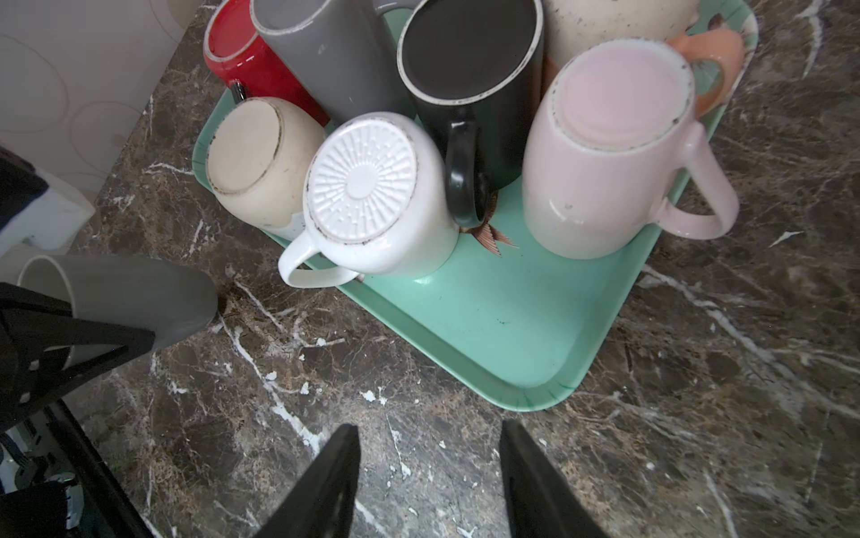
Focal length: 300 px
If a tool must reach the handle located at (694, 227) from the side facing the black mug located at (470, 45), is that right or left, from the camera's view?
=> left
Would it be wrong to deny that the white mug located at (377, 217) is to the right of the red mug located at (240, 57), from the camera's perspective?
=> yes
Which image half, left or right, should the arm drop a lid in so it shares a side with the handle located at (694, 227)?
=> right
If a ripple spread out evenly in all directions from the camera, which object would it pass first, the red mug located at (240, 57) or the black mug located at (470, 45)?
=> the black mug
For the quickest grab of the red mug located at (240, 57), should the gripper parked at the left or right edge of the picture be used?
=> left
